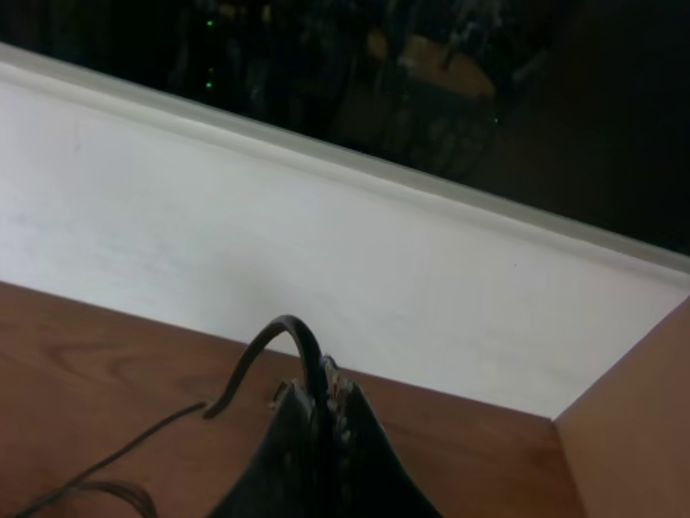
<question>Which is nearer in depth, pixel (448, 339) or pixel (403, 202)?</question>
<answer>pixel (403, 202)</answer>
<question>Need the closer of pixel (78, 26) and pixel (258, 391) to the camera.</question>
<answer>pixel (78, 26)</answer>
<question>Where along the depth axis is pixel (611, 295), counting from the camera (mm)?</question>
<answer>728 mm</answer>
<question>Measure the straight-line distance from pixel (78, 26) to pixel (403, 202). In mm, please.</question>
<answer>488 mm</answer>
<question>What distance separates pixel (489, 223) from the camera (mm)?</question>
<answer>654 mm</answer>
<question>Tell me the distance between the camera and pixel (231, 463). In mm, please.</question>
<answer>650 mm</answer>
<question>If you measured straight from pixel (231, 463) to pixel (448, 339) with a ruler, what would you get (mm)?</question>
<answer>389 mm</answer>
